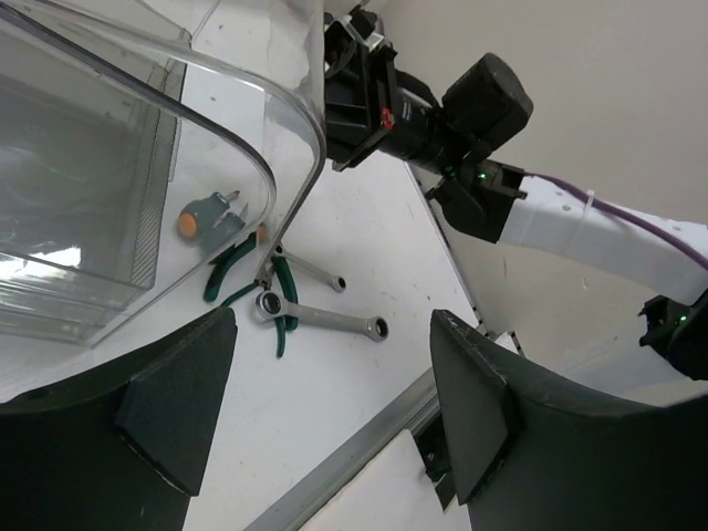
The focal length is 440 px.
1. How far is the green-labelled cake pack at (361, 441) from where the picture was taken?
I don't see a green-labelled cake pack.
2. wrench visible? Reply YES or NO.
YES
